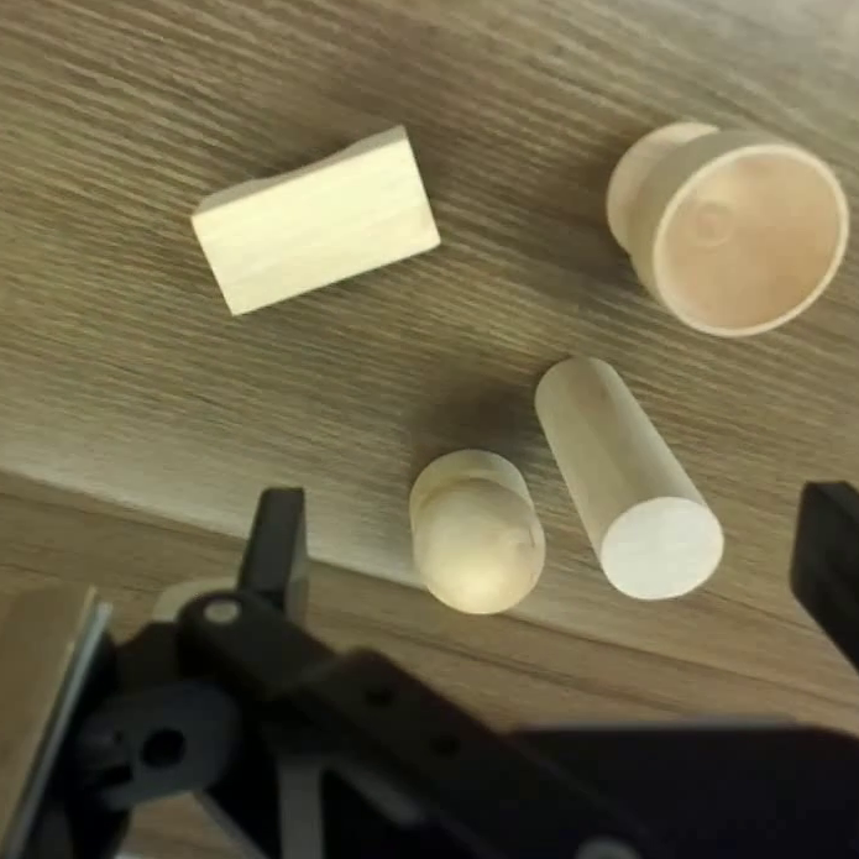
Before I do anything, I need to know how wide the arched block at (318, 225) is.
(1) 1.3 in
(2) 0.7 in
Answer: 1
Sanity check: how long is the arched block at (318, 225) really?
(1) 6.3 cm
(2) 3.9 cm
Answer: 1
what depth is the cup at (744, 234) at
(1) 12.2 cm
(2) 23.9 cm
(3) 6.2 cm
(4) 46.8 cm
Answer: 2
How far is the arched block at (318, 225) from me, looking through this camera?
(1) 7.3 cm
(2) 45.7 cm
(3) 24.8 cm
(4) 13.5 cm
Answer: 3
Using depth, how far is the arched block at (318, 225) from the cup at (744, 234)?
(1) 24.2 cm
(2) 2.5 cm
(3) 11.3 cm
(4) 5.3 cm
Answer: 3
